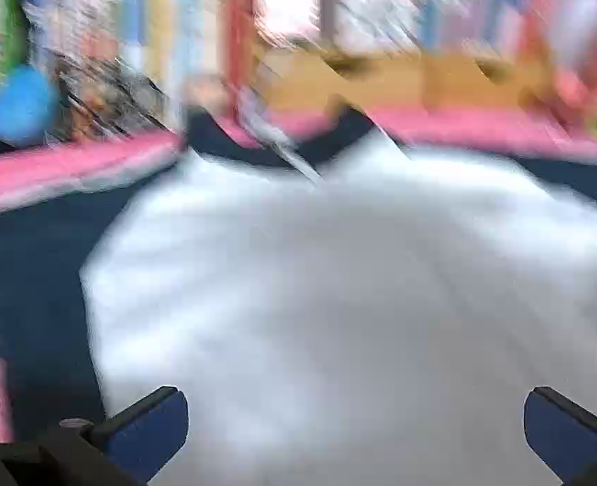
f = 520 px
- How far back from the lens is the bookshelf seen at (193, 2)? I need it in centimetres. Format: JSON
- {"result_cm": 53.7}
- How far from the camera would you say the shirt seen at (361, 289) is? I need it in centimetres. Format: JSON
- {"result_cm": 27.6}
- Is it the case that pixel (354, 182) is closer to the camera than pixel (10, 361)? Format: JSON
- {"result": false}
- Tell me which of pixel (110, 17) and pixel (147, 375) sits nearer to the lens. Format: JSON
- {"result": "pixel (147, 375)"}
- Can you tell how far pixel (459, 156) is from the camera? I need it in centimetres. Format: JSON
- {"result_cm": 45.8}
